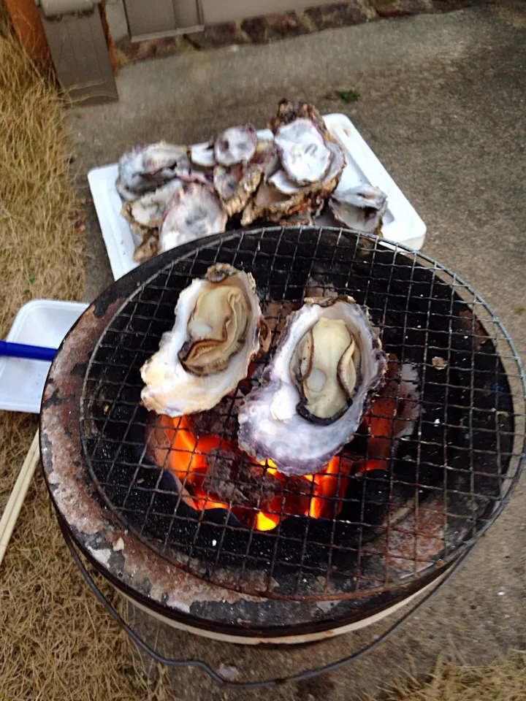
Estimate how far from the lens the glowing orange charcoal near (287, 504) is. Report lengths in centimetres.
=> 62.8
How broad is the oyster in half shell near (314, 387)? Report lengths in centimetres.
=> 7.3
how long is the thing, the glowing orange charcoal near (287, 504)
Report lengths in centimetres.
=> 14.6
